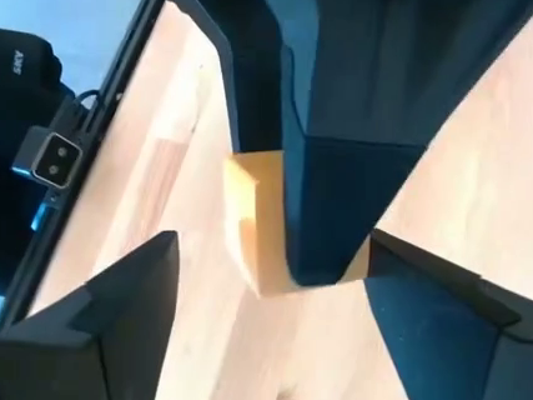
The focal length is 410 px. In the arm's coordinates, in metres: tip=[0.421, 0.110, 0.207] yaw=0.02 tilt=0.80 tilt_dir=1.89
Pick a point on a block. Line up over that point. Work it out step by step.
Block: pixel (255, 215)
Spot straight below the gripper: (270, 254)
Gap right in the image ≈ 0.000 m
Gap up in the image ≈ 0.005 m
Image right, in the arm's axes = (cos(yaw), sin(yaw)) = (cos(0.02), sin(0.02)) = (1.000, 0.020)
Image up, in the arm's axes = (-sin(yaw), cos(yaw)) = (-0.020, 1.000)
Move = gap right × image right + gap up × image up = 0.000 × (1.000, 0.020) + 0.005 × (-0.020, 1.000) = (0.000, 0.005) m
New position = tip + move = (0.421, 0.110) + (0.000, 0.005) = (0.421, 0.115) m
Length of the move = √(0.000² + 0.005²) = 0.005 m
Lined up before moving (within 0.02 m)? 0.005 < 0.02, so yes
